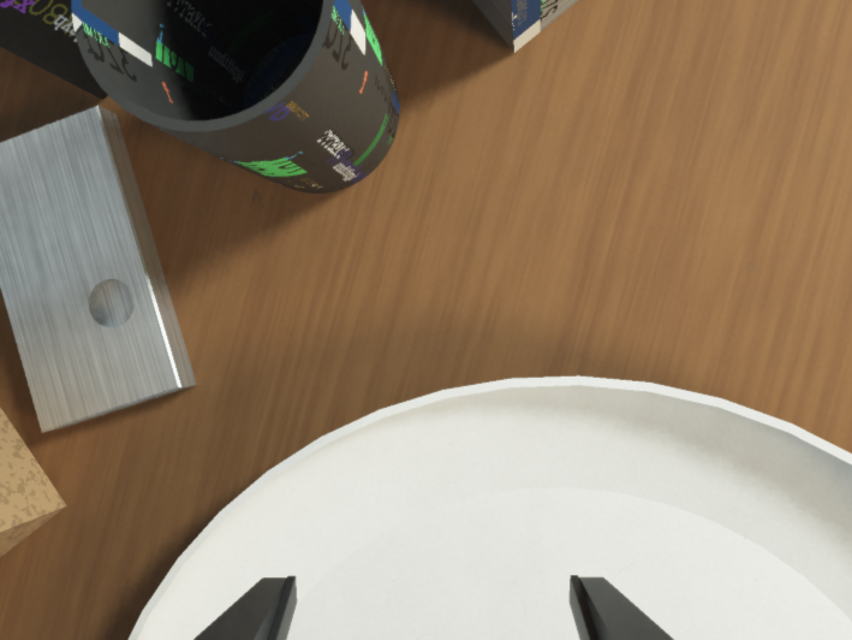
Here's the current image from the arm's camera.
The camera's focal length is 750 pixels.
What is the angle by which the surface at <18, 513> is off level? 90 degrees
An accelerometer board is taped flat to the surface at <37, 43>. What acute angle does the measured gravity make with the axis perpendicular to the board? 90 degrees
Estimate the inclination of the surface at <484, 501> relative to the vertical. 90 degrees
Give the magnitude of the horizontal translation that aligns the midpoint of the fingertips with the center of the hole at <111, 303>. 10 cm
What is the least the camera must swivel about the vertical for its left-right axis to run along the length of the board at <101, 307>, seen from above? 72 degrees
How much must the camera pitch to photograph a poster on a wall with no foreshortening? 82 degrees
